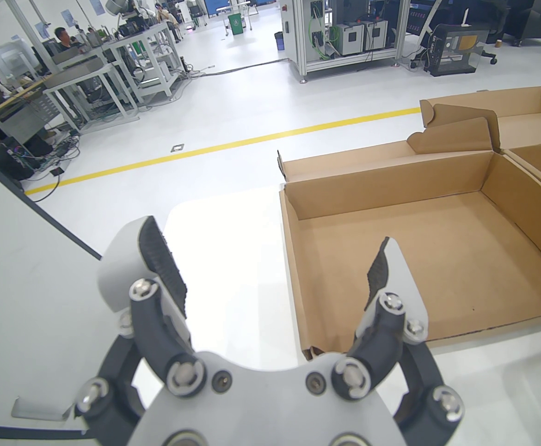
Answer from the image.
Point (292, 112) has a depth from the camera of 221.1 cm.
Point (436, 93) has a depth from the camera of 199.5 cm.
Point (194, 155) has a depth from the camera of 200.0 cm.
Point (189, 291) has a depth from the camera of 30.8 cm.
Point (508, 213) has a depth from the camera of 28.9 cm.
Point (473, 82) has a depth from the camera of 204.6 cm.
